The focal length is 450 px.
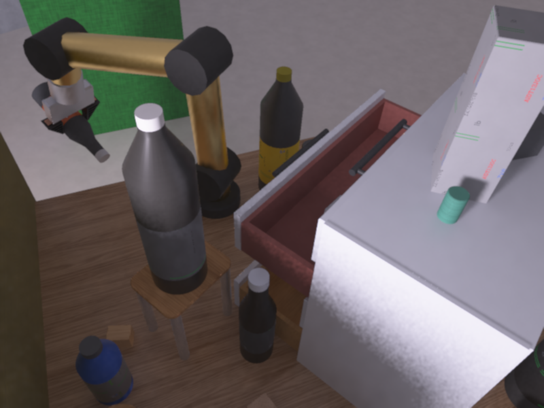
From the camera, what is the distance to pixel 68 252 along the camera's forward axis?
0.932m

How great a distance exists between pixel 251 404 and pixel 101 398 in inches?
9.28

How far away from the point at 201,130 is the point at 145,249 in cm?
30.0

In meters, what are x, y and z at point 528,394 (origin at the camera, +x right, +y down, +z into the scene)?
(0.410, 0.305, 0.723)

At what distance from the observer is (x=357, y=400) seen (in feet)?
2.399

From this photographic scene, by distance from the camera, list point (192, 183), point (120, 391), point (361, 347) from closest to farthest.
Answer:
point (192, 183) < point (361, 347) < point (120, 391)

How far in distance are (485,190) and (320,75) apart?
7.003 ft

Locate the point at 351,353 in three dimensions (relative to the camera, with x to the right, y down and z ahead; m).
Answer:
(0.115, 0.215, 0.652)

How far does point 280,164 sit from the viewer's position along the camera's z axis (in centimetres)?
97.5

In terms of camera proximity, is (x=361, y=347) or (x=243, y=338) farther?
(x=243, y=338)

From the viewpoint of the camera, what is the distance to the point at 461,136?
0.491 m

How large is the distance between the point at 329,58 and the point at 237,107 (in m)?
0.724

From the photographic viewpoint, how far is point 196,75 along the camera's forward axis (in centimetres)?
74.5

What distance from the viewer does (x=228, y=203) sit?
99.4 centimetres

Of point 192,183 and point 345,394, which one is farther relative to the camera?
point 345,394

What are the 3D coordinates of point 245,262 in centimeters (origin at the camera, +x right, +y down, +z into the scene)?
(-5.4, 12.0, 93.4)

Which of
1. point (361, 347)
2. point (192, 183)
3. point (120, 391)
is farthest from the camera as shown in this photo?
point (120, 391)

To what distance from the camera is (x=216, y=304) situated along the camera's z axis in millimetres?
865

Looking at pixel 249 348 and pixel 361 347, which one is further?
pixel 249 348

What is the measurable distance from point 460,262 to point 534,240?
0.100m

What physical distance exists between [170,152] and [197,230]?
0.141m

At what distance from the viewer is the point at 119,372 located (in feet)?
2.249

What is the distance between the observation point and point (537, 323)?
44.3 cm
